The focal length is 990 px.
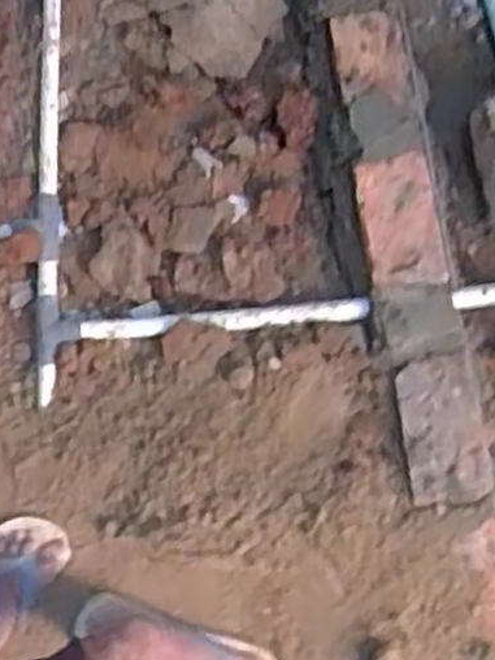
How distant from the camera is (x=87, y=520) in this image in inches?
51.59

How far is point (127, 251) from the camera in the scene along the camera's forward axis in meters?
1.452

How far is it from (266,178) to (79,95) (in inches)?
12.52

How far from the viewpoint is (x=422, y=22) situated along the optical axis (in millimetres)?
1582

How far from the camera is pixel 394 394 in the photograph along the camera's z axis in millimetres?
1370

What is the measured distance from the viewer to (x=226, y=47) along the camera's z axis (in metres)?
1.517

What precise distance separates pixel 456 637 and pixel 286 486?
28.0 centimetres

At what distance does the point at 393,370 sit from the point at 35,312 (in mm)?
512

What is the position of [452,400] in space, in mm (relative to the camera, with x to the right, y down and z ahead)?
(274, 94, 1361)

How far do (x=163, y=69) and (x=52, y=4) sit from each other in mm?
197

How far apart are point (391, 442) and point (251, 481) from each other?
197 millimetres

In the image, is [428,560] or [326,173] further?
[326,173]

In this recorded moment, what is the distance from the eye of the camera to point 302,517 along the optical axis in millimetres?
1303

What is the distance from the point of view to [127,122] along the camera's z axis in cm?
149.1

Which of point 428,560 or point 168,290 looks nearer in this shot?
point 428,560

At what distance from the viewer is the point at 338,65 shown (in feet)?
4.840

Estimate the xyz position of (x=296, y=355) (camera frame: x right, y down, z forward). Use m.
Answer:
(0.068, 0.035, 1.391)

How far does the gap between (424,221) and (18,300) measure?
0.589 meters

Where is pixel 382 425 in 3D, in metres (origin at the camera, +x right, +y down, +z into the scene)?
(0.181, 0.128, 1.359)

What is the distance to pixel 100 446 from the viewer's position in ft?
4.377
